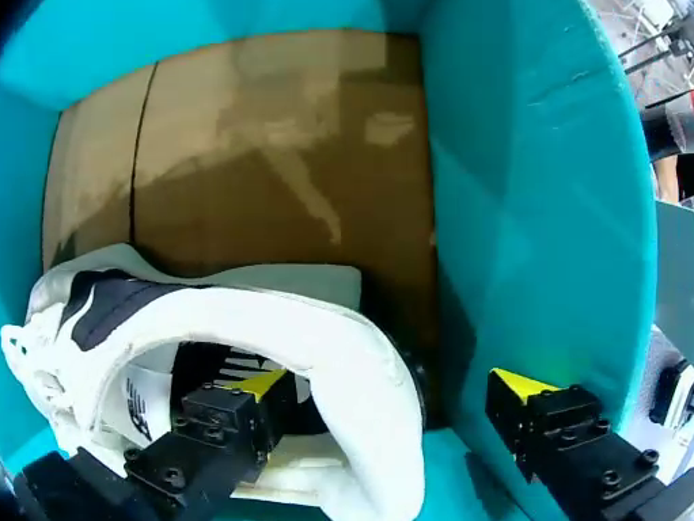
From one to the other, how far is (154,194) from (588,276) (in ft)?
0.752

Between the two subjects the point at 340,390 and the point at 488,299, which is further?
the point at 488,299

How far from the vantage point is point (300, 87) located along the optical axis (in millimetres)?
163

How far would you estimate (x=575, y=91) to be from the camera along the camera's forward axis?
52mm

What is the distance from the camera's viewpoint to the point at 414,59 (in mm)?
165

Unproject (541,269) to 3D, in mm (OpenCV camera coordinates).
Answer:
(65, 3, 80)

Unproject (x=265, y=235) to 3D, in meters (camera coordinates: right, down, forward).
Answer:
(-0.049, -0.015, 0.166)

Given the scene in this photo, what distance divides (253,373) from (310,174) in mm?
115

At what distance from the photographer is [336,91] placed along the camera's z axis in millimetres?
164

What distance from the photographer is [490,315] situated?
4.50 inches

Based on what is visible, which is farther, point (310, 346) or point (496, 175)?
point (496, 175)

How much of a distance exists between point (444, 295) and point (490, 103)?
0.111m

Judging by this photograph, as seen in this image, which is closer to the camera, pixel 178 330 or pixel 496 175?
pixel 178 330

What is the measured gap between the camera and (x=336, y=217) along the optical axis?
16.8cm

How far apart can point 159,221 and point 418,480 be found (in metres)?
0.195

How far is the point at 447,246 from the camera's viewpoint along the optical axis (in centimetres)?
15.7

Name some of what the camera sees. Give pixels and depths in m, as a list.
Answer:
- shoebox wall (537, 181): 0.078 m

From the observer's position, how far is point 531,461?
0.177 ft
